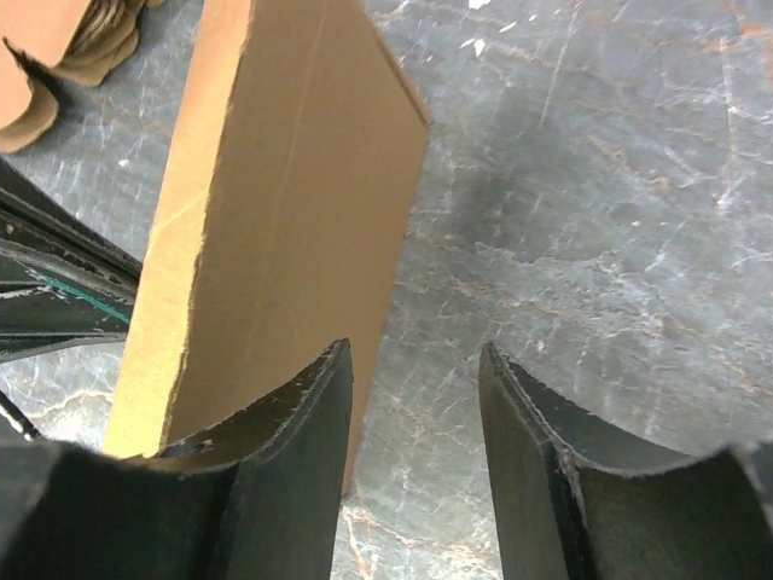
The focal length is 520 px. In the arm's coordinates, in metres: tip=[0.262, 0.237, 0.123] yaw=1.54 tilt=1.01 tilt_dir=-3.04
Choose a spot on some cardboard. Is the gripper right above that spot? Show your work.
Cardboard: pixel (300, 144)
Where the gripper would land: (466, 349)
Gap right in the picture: about -0.039 m
Gap up in the picture: about 0.067 m
Picture right, in the arm's axes = (cos(yaw), sin(yaw)) = (cos(1.54), sin(1.54)) = (0.031, 1.000)
Picture up, in the arm's axes = (-sin(yaw), cos(yaw)) = (-1.000, 0.031)
Move = gap right * picture right + gap up * picture up = -0.039 * (0.031, 1.000) + 0.067 * (-1.000, 0.031) = (-0.068, -0.037) m
New position = tip + move = (0.262, 0.237) + (-0.068, -0.037) = (0.194, 0.200) m
Length of the move = sqrt((-0.068)^2 + (-0.037)^2) = 0.077 m
Lined up (within 0.02 m)? 0.077 >= 0.02, so no
